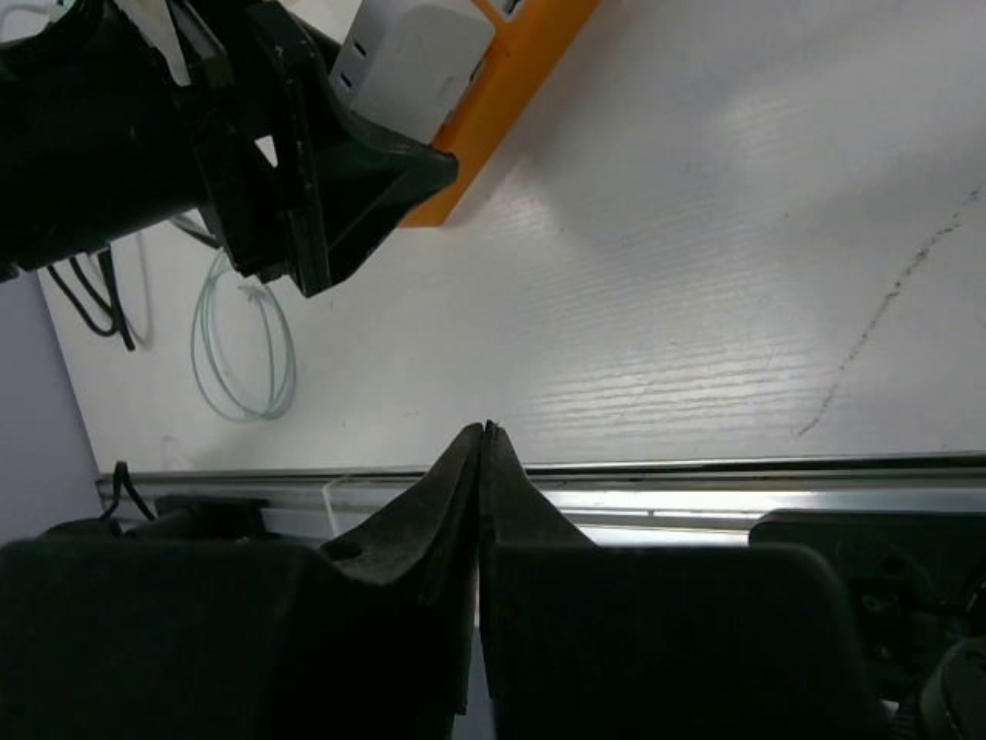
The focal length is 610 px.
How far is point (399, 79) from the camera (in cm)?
21.8
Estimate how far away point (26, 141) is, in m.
0.153
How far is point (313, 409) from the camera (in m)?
0.430
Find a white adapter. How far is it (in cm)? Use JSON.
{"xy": [409, 60], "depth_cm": 21.4}
